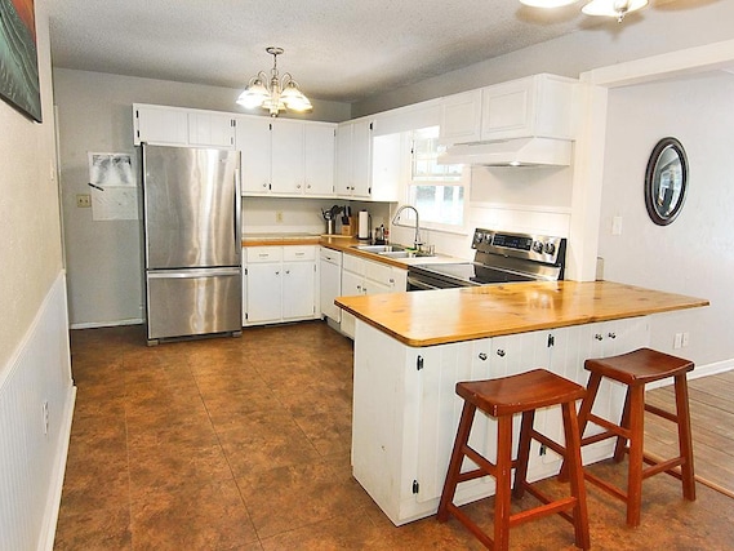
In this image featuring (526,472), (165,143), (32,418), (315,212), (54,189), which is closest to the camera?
(32,418)

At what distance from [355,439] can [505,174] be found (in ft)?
7.06

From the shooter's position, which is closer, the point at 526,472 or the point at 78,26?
the point at 526,472

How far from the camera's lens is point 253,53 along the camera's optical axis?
389cm

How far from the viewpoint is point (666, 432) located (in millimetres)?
3053

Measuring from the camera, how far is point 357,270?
4.55 m

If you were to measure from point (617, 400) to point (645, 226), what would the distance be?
142 centimetres

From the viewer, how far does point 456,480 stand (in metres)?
2.09

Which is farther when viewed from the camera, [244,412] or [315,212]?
[315,212]

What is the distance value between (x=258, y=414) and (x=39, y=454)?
1.34 m

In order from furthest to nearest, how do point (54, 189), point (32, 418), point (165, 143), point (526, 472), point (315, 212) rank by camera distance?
point (315, 212) → point (165, 143) → point (54, 189) → point (526, 472) → point (32, 418)

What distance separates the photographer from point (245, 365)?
402cm

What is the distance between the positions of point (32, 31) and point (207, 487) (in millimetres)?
2095

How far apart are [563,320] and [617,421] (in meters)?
0.85

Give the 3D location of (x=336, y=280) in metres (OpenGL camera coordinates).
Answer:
(-0.29, -0.05, -4.97)

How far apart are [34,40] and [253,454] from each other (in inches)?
84.1

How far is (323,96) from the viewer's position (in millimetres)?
5597

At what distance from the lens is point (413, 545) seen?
6.64ft

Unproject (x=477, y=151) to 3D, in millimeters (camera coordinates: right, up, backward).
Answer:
(690, 771, -3283)

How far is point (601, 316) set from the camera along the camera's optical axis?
233cm

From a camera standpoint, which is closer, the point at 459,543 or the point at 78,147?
the point at 459,543

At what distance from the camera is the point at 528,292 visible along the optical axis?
9.31ft

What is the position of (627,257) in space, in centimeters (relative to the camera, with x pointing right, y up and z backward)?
(171, 12, -349)
